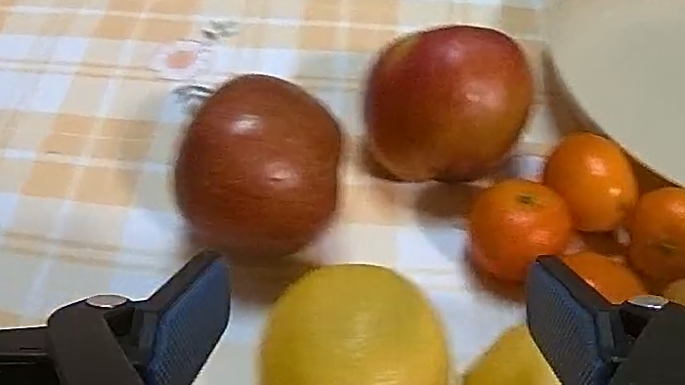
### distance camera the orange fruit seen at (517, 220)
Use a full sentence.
In this image, the depth of the orange fruit seen at (517, 220) is roughly 24.4 cm.

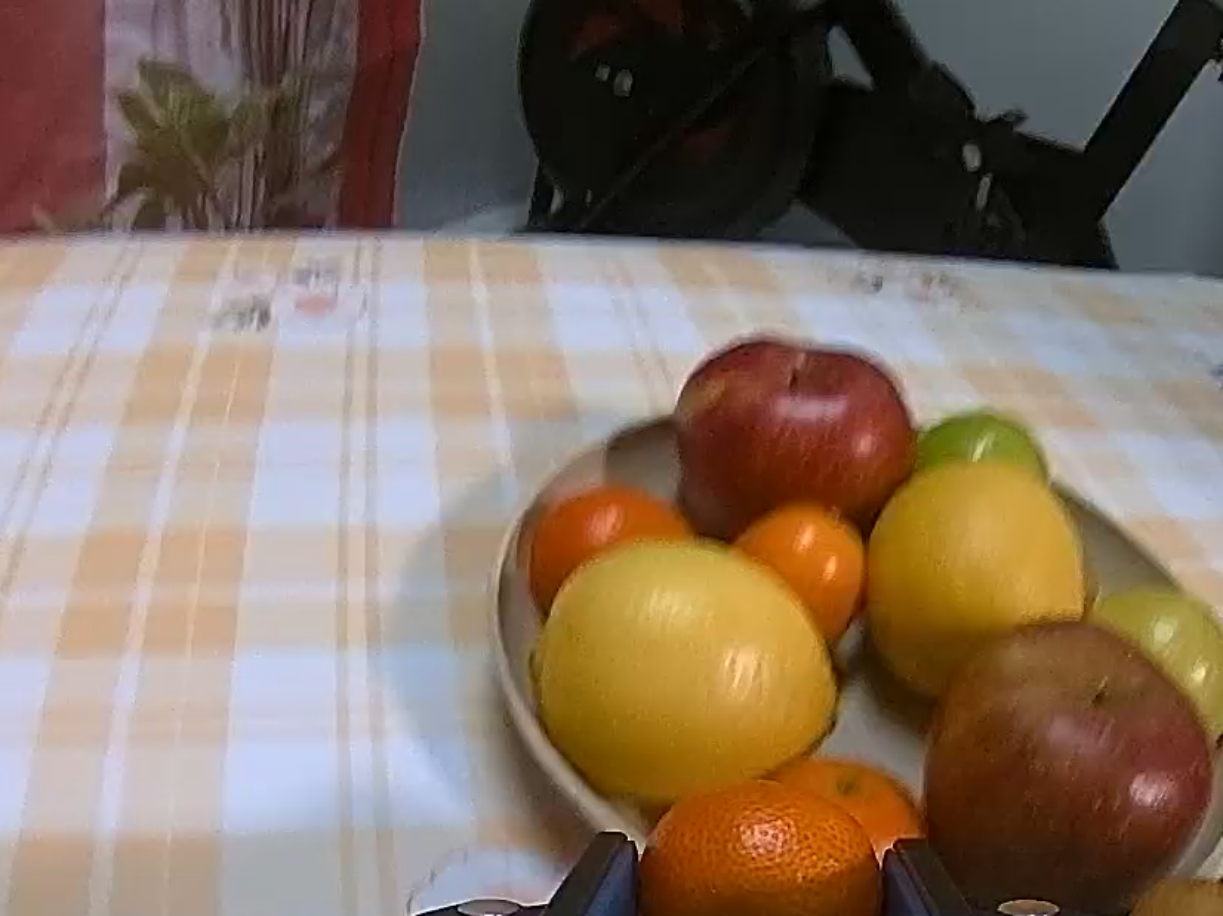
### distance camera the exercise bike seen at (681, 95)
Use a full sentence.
In this image, the depth of the exercise bike seen at (681, 95) is roughly 128.3 cm.

